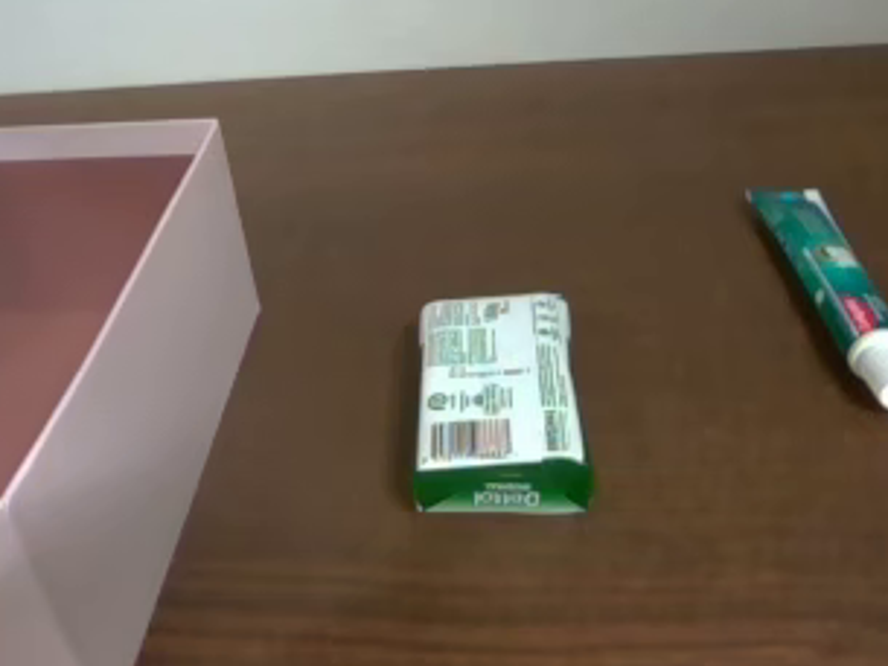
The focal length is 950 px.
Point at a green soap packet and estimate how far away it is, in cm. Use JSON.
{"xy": [499, 463], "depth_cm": 29.1}
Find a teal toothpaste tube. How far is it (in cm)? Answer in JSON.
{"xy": [796, 219], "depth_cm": 41.0}
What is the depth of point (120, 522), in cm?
26.4
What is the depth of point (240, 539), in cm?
30.8
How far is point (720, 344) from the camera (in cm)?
36.9
